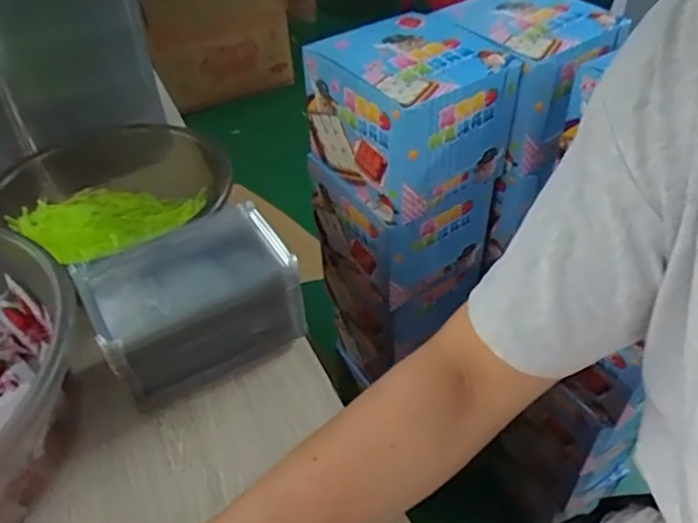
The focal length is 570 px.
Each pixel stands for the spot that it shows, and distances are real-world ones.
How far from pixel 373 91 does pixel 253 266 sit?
0.637 feet

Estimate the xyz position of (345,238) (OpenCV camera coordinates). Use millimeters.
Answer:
(-4, -28, 679)

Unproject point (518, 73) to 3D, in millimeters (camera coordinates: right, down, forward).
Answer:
(164, -183, 551)

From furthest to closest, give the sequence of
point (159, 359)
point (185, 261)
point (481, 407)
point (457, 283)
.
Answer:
point (457, 283)
point (185, 261)
point (159, 359)
point (481, 407)

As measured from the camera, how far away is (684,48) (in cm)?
21.7

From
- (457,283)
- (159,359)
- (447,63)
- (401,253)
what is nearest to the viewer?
(159,359)

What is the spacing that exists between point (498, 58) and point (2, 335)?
490mm

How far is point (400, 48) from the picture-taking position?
0.563 meters

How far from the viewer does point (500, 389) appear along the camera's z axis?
337 mm

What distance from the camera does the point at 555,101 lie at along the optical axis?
1.934 feet

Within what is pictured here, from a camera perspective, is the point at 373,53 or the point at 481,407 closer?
the point at 481,407

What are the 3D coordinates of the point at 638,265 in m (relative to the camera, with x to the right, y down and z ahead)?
(0.132, 0.002, 0.260)

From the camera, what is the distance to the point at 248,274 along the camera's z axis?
1.610ft

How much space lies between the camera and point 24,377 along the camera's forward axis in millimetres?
396

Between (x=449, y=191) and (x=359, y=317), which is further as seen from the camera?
(x=359, y=317)

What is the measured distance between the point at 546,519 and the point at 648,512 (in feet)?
1.896

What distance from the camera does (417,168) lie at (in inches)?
21.17

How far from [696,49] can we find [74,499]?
16.98 inches

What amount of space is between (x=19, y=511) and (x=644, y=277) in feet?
1.247

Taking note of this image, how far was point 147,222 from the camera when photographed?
0.575 meters

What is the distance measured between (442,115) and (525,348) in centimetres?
28.0

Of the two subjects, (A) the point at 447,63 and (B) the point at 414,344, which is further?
(B) the point at 414,344

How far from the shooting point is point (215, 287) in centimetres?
48.4
